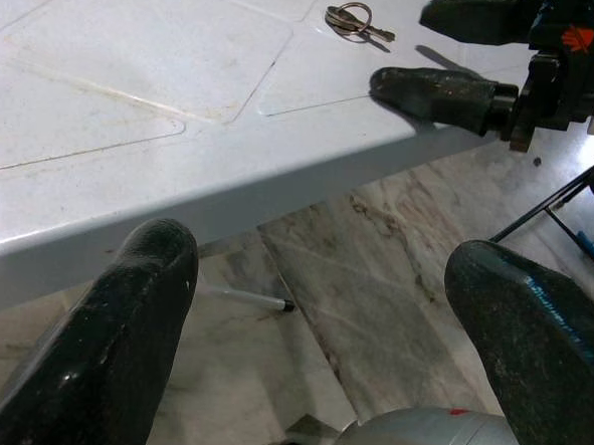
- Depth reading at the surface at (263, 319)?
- Approx. 0.902 m
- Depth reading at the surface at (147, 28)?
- Approx. 0.215 m
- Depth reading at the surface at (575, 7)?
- Approx. 0.189 m
